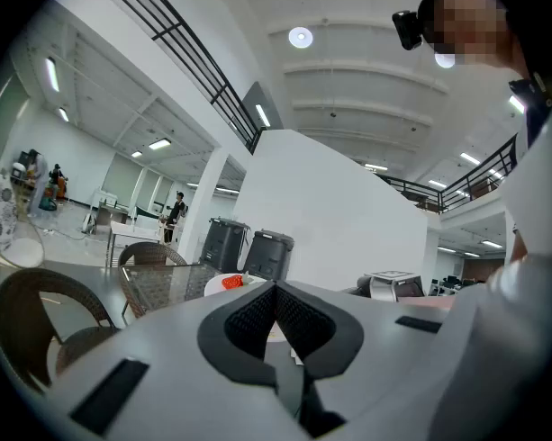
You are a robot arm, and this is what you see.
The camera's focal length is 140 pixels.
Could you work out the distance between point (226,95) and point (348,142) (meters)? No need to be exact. 5.5 m.
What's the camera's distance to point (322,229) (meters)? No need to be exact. 2.4 m.
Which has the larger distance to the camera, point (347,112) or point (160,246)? Point (347,112).
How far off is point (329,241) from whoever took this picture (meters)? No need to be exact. 2.3 m.
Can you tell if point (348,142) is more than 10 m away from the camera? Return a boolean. False
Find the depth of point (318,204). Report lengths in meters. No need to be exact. 2.4 m.
